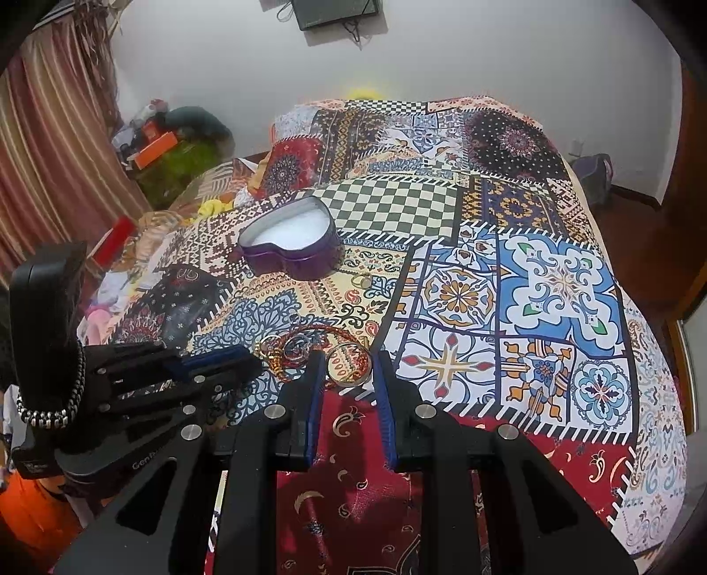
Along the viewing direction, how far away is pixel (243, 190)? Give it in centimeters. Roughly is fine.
75 centimeters
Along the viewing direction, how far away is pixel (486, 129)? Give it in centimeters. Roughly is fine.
52 centimeters
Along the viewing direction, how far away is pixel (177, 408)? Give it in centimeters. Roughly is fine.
11 centimeters
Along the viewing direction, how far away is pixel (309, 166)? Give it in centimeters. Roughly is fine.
59 centimeters
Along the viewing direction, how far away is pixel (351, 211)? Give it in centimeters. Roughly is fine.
31 centimeters
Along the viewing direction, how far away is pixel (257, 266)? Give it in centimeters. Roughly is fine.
26 centimeters
